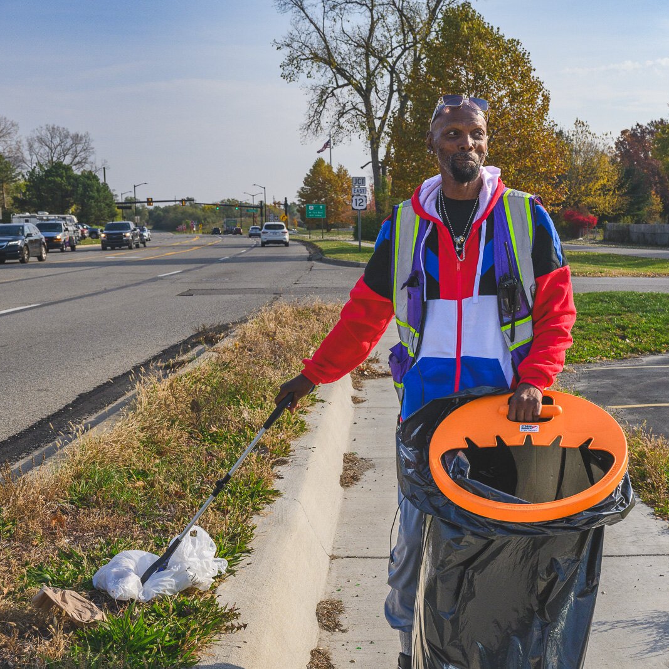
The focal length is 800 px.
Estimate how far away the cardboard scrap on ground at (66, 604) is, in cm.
267.6
